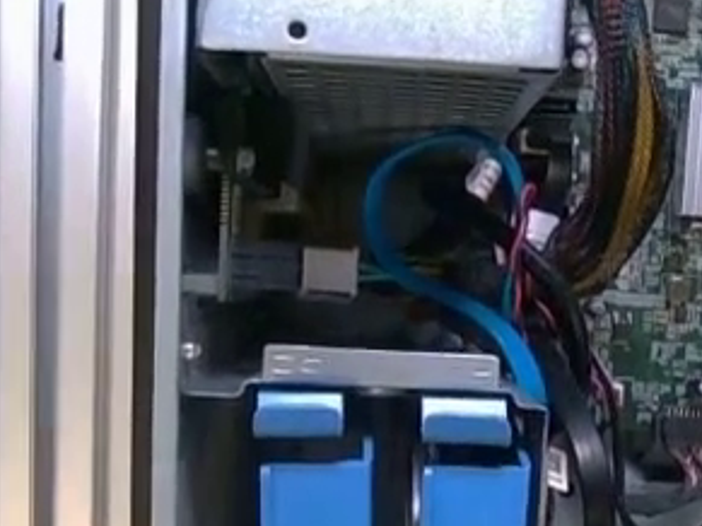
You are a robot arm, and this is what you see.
[request] What's the distance between point column 433, row 413 and point column 449, row 56?
(A) 0.033 metres
(B) 0.063 metres
[reply] B
[request] Need depth of point column 104, row 394 from the camera.
(A) 0.643 metres
(B) 0.338 metres
[reply] B
[request] Please tell me the depth of the disk near column 319, row 515 as seen from the camera.
(A) 0.804 metres
(B) 0.377 metres
(C) 0.177 metres
[reply] C
[request] Would you say point column 141, row 454 lies more than 0.12 metres from where the camera is?
(A) Yes
(B) No
[reply] A
